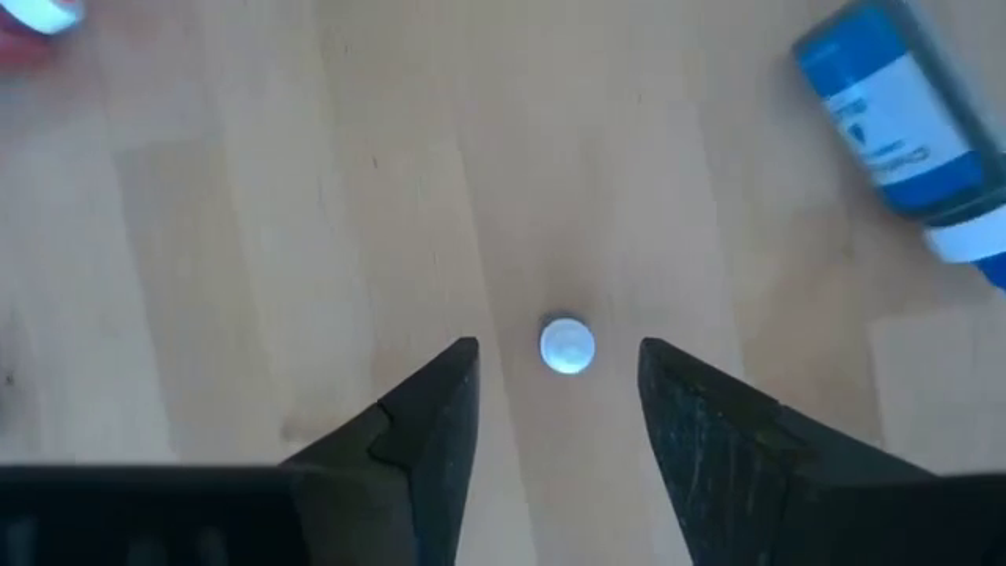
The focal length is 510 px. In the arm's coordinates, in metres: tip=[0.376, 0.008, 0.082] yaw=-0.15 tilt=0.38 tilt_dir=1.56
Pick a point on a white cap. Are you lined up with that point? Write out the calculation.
White cap: pixel (565, 345)
Going straight down, the gripper lands at: (543, 342)
Error right in the picture: about 0.007 m
Error up in the picture: about 0.000 m
Picture right, in the arm's axes = (cos(yaw), sin(yaw)) = (cos(-0.15), sin(-0.15)) = (0.989, -0.149)
Picture up, in the arm's axes = (-sin(yaw), cos(yaw)) = (0.149, 0.989)
Move = error right * picture right + error up * picture up = 0.007 * (0.989, -0.149) + 0.000 * (0.149, 0.989) = (0.007, -0.001) m
Goal = tip + move = (0.376, 0.008) + (0.007, -0.001) = (0.383, 0.007) m
Distance to move = sqrt(0.007^2 + (-0.001)^2) = 0.007 m
Lined up (within 0.02 m)? 0.007 < 0.02, so yes
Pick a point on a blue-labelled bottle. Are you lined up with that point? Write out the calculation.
Blue-labelled bottle: pixel (903, 118)
Going straight down, the gripper lands at: (543, 342)
Error right in the picture: about 0.115 m
Error up in the picture: about 0.073 m
Picture right, in the arm's axes = (cos(yaw), sin(yaw)) = (cos(-0.15), sin(-0.15)) = (0.989, -0.149)
Picture up, in the arm's axes = (-sin(yaw), cos(yaw)) = (0.149, 0.989)
Move = error right * picture right + error up * picture up = 0.115 * (0.989, -0.149) + 0.073 * (0.149, 0.989) = (0.125, 0.055) m
Goal = tip + move = (0.376, 0.008) + (0.125, 0.055) = (0.501, 0.063) m
Distance to move = sqrt(0.125^2 + 0.055^2) = 0.137 m
Lined up (within 0.02 m)? 0.137 >= 0.02, so no
